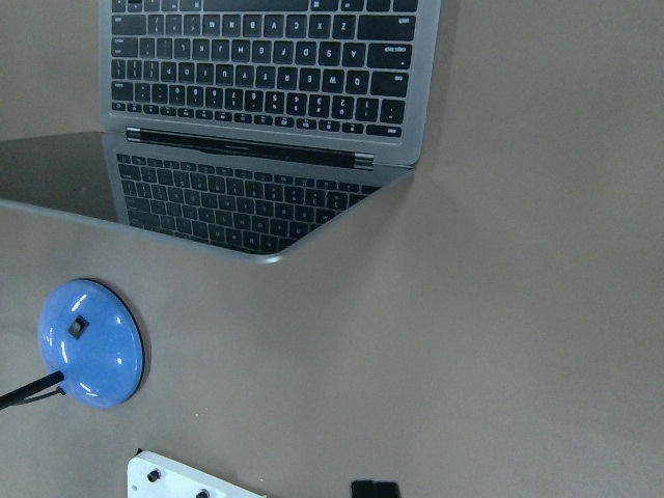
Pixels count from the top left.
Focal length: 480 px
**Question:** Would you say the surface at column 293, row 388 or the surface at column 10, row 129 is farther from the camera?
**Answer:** The surface at column 10, row 129.

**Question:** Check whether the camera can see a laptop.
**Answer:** Yes.

